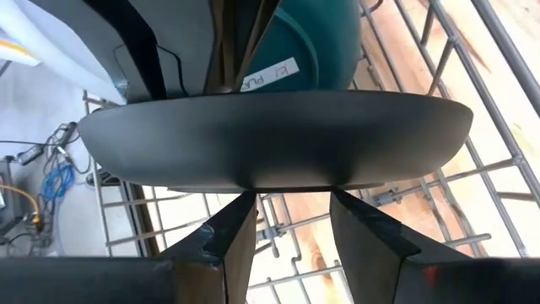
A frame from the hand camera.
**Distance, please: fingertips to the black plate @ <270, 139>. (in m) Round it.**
0.04

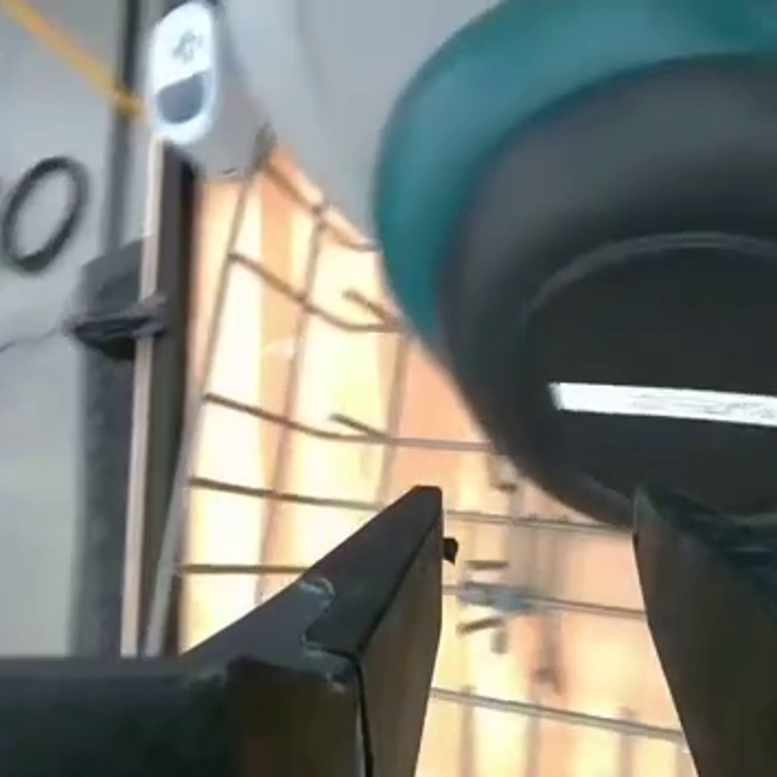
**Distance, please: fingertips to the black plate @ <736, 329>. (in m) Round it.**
0.12

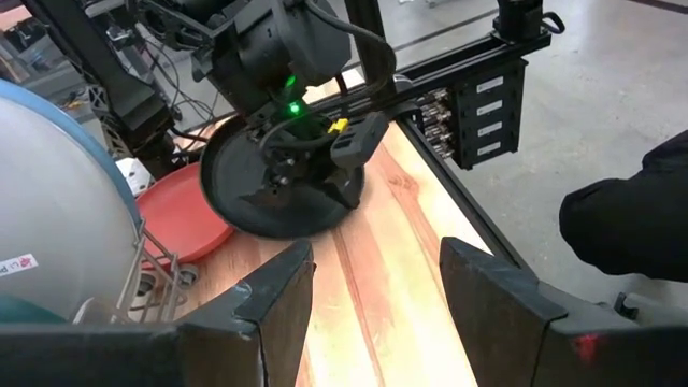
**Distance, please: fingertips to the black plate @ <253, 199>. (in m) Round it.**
0.24

